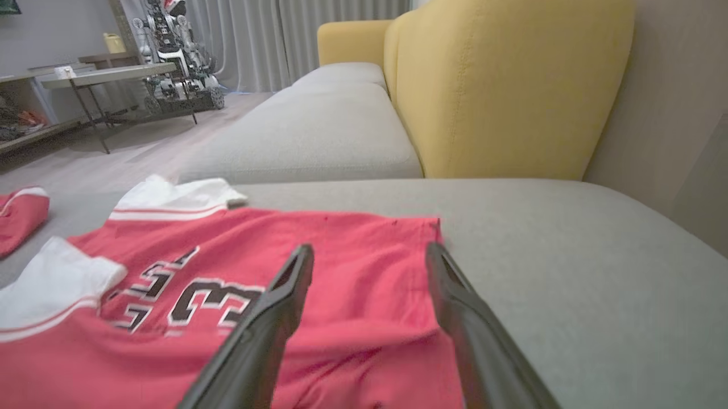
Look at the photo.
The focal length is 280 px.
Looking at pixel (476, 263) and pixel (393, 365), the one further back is pixel (476, 263).
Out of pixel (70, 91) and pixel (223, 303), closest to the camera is pixel (223, 303).
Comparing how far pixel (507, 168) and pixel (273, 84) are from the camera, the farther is pixel (273, 84).
